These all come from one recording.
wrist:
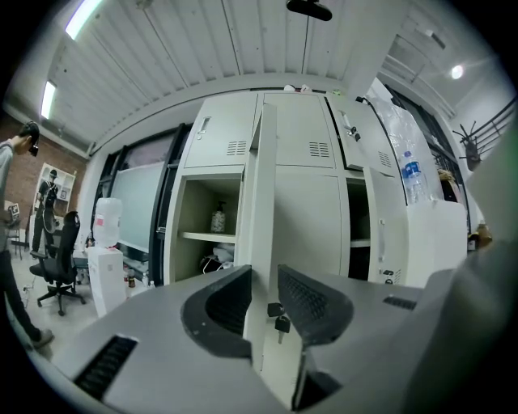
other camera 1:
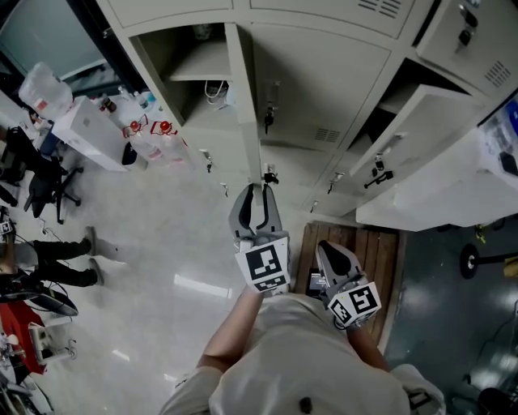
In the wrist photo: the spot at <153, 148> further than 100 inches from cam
No
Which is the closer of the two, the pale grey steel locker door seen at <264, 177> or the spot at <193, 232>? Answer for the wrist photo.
The pale grey steel locker door seen at <264, 177>
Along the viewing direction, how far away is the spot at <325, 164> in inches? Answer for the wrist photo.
14.3 inches
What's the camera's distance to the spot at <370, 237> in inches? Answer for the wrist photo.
9.5 inches
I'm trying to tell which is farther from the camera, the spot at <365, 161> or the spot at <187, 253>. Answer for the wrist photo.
The spot at <187, 253>
